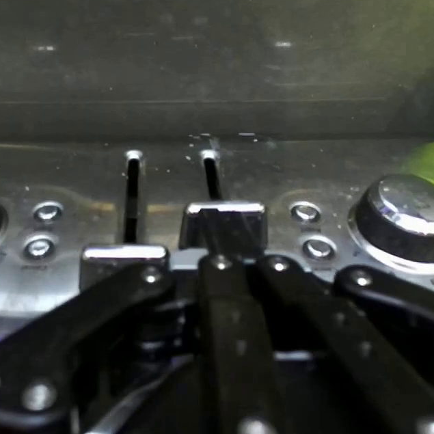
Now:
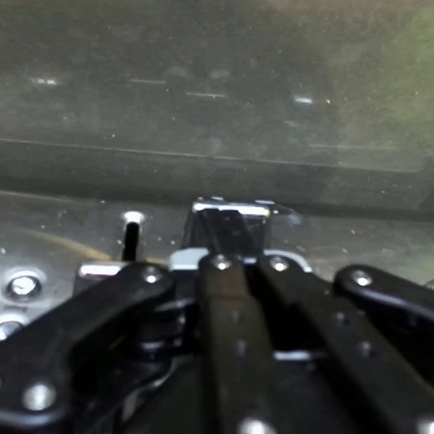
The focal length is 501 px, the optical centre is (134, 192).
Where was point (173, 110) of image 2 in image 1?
[160, 60]
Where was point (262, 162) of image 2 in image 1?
[243, 100]
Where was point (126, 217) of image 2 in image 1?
[127, 154]
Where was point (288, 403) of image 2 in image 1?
on the gripper
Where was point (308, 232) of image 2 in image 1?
[282, 154]
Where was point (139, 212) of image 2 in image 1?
[139, 150]
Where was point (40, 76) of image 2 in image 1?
[41, 42]
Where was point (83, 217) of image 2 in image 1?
[91, 157]
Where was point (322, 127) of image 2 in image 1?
[293, 64]
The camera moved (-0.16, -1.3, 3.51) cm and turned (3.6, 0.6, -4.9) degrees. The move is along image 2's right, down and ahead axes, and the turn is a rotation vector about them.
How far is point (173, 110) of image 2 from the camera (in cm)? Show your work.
Match in image 1: (160, 60)
Lens distortion: small
Without the rotation = (160, 60) rotated by (-3.6, -0.6, 4.9) degrees = (164, 96)
Shift in y = 96 - 110 = -14 px
Pixels from centre = 96 - 192 = -96 px
Depth = (focal length * move down - pixels from centre * move ahead) / shift = (501 * (-1.3) - (-96) * 3.51) / (-14) = (-651.3 - (-336.96)) / (-14) = -314.34 / (-14) = 22.5 cm
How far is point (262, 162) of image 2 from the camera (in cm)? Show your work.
Match in image 1: (243, 100)
Lens distortion: small
Without the rotation = (243, 100) rotated by (-3.6, -0.6, 4.9) degrees = (243, 142)
Shift in y = 142 - 162 = -20 px
Pixels from centre = 142 - 192 = -50 px
Depth = (focal length * move down - pixels from centre * move ahead) / shift = (501 * (-1.3) - (-50) * 3.51) / (-20) = (-651.3 - (-175.5)) / (-20) = -475.8 / (-20) = 23.8 cm
